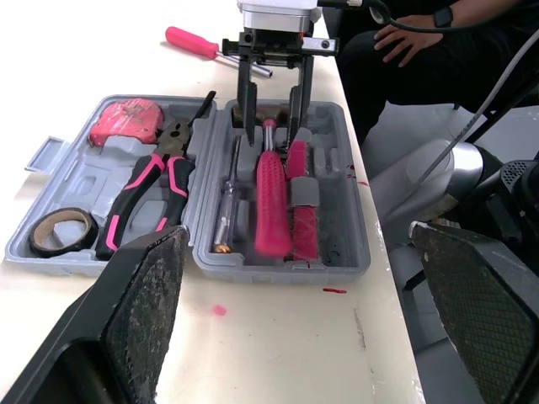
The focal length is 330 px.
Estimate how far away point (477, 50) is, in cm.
78.8
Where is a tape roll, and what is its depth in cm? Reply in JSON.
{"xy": [57, 230], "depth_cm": 22.7}
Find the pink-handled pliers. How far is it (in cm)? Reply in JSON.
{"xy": [175, 192], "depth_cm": 25.3}
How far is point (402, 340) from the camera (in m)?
0.20
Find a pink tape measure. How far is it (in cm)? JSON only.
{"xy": [127, 120], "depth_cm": 30.7}
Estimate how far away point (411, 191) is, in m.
0.41
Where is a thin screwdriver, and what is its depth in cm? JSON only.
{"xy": [228, 211], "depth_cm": 24.9}
